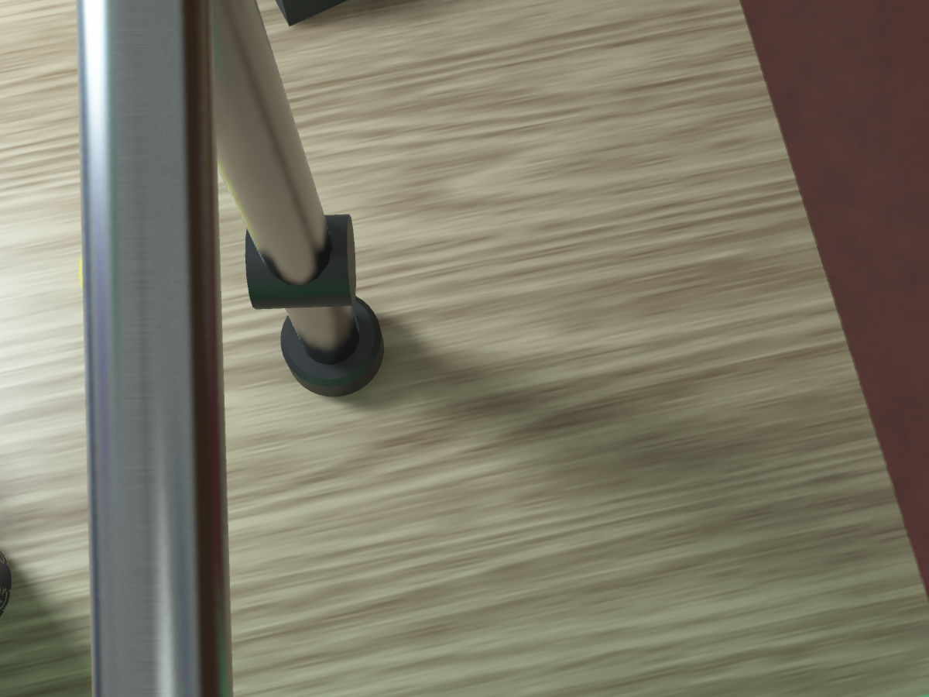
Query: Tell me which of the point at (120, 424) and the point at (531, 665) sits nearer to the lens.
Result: point at (120, 424)
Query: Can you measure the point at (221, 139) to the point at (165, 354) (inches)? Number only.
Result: 7.8
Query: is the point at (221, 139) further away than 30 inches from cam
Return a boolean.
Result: False
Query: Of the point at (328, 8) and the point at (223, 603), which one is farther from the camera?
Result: point at (328, 8)
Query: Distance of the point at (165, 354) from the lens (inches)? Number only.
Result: 14.4
